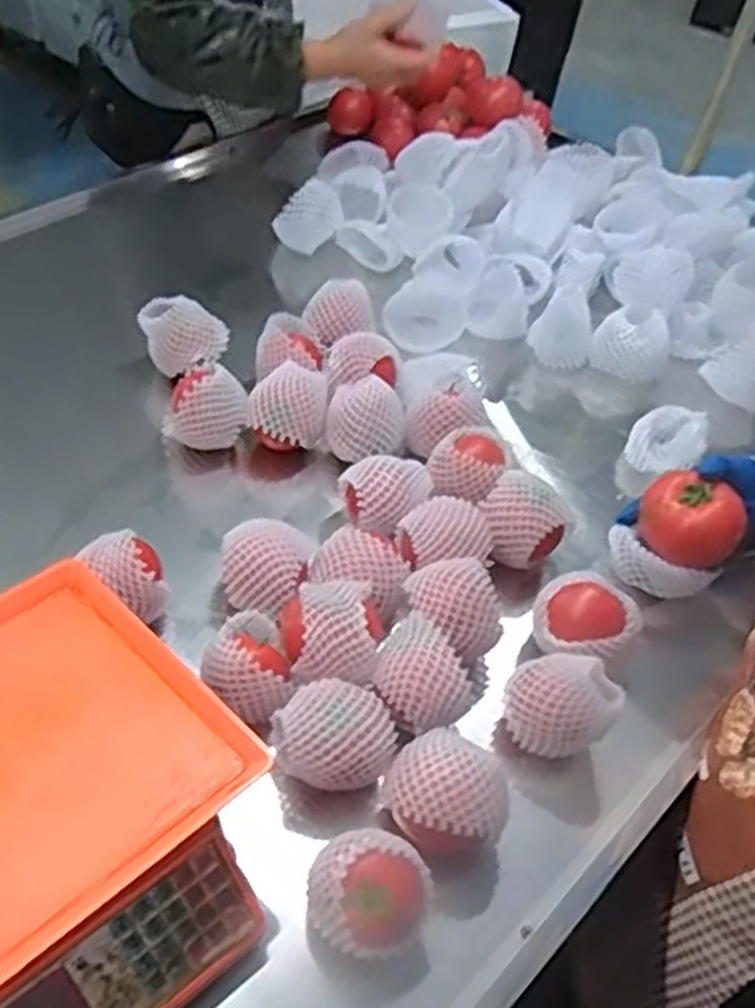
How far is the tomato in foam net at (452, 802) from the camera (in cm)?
64.9
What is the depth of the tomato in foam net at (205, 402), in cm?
92.2
